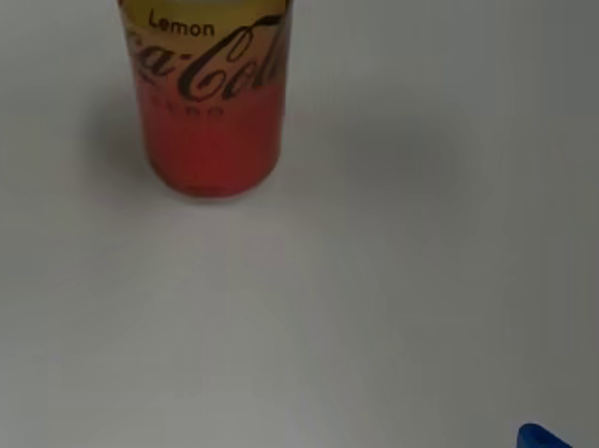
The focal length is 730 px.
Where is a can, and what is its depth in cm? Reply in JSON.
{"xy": [204, 8], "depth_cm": 24.5}
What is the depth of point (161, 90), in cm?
28.0
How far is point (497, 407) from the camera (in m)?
0.295
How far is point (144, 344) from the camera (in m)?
0.309
